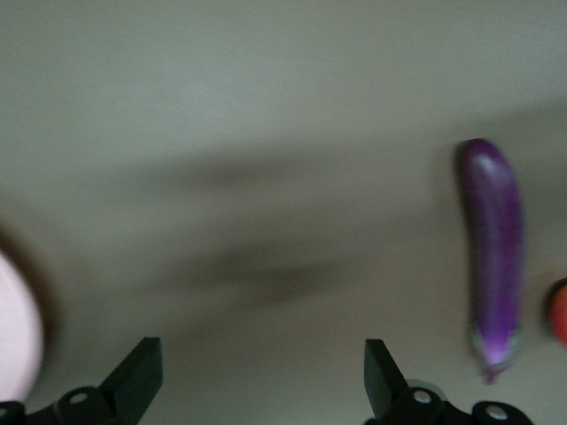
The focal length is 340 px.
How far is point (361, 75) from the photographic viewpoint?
267 mm

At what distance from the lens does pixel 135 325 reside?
0.919 ft

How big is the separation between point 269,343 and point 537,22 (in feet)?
1.17

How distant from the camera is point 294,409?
0.33 meters

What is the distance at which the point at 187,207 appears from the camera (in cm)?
26.6

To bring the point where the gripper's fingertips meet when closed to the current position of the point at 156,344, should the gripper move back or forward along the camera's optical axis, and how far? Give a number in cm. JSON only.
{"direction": "back", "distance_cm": 1.9}

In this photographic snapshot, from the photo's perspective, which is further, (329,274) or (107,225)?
(329,274)

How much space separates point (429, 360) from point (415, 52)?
28.9 centimetres

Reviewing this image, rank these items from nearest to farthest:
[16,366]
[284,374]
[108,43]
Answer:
[108,43] → [16,366] → [284,374]

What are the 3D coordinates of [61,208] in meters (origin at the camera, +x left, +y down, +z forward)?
(0.164, -0.006, 0.249)

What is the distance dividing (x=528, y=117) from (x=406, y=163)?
0.400 feet

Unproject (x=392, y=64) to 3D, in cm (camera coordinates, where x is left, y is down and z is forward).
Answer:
(-8.3, -12.0, 26.9)

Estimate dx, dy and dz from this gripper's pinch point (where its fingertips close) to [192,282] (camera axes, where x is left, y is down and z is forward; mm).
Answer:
(66, -8, 117)

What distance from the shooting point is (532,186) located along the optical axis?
1.051 ft

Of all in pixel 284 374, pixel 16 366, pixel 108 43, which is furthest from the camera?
pixel 284 374

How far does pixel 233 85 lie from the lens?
252 mm

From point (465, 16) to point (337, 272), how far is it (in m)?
0.23

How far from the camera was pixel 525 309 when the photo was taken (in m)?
0.35

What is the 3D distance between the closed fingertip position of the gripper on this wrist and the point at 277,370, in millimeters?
170

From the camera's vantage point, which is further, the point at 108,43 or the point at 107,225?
the point at 107,225

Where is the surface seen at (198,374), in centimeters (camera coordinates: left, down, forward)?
(7.7, 13.9, 30.1)

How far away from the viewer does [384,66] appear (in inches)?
10.58

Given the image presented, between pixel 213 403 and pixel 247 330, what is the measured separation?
0.08 m

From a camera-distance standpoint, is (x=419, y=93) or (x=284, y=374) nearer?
(x=419, y=93)

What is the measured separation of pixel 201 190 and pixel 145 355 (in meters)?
0.15

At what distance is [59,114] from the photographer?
235mm

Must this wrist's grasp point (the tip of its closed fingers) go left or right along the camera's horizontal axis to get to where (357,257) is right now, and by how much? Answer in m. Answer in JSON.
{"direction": "right", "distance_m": 0.073}
